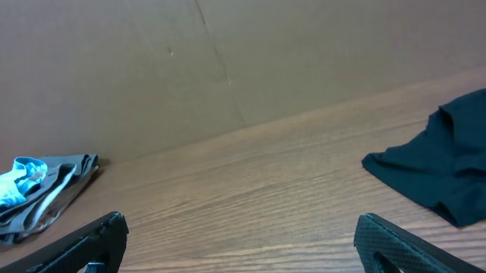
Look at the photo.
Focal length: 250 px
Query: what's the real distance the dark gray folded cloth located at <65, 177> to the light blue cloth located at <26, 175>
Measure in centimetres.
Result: Approx. 10.6 centimeters
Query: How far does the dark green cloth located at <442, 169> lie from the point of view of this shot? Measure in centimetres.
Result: Approx. 30.6 centimeters
